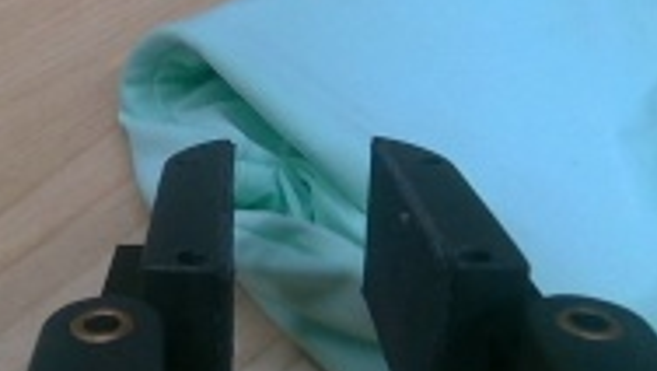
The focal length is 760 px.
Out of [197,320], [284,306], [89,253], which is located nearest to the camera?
[197,320]

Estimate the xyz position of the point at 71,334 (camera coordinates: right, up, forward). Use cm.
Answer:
(-2.4, -1.4, 6.7)

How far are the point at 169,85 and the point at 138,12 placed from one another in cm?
3.4

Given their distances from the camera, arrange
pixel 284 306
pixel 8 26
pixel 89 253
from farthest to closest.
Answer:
pixel 8 26
pixel 89 253
pixel 284 306

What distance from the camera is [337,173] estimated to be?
0.426ft

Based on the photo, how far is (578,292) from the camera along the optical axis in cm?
12.9

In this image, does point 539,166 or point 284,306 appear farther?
point 539,166

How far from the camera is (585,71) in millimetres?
170

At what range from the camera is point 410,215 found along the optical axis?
8.7 cm

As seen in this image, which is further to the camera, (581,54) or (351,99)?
(581,54)

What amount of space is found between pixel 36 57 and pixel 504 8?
4.19 inches

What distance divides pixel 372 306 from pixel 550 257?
0.154 ft

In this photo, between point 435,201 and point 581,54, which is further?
point 581,54

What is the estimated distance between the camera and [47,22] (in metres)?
0.171

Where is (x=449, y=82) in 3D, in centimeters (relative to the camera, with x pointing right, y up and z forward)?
(2.4, 2.1, 16.0)

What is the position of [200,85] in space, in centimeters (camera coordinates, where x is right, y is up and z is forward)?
(-2.6, 2.0, 15.3)

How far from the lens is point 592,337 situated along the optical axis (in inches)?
2.83

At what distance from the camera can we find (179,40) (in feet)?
0.460

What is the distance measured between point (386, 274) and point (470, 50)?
0.284 ft

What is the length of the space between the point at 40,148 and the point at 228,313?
0.306ft

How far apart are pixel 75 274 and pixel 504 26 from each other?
0.106 meters

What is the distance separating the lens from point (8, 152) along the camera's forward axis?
0.151 m

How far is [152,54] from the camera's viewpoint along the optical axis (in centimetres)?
14.6
